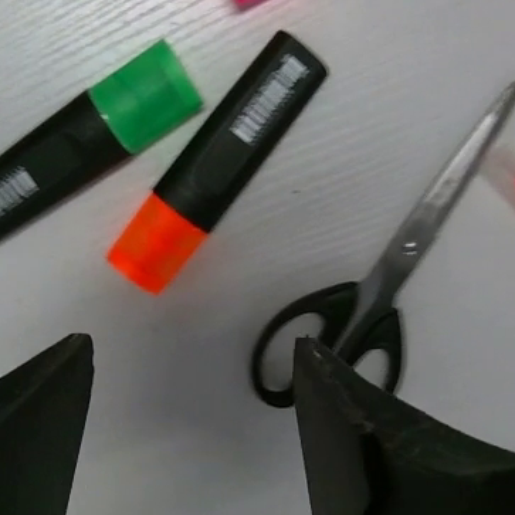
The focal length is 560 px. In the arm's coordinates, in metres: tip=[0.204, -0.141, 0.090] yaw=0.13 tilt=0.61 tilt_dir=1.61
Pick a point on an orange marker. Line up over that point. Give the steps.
Orange marker: pixel (507, 170)
Going straight down, the gripper lands at: (186, 272)
Error right in the image ≈ 0.124 m
Error up in the image ≈ 0.040 m
Image right, in the arm's axes = (cos(yaw), sin(yaw)) = (cos(0.13), sin(0.13)) = (0.992, 0.130)
Image up, in the arm's axes = (-sin(yaw), cos(yaw)) = (-0.130, 0.992)
Move = error right × image right + error up × image up = 0.124 × (0.992, 0.130) + 0.040 × (-0.130, 0.992) = (0.118, 0.056) m
New position = tip + move = (0.204, -0.141) + (0.118, 0.056) = (0.322, -0.085) m
Distance to move = √(0.118² + 0.056²) = 0.131 m
Already lined up (within 0.02 m)? 0.131 ≥ 0.02, so no
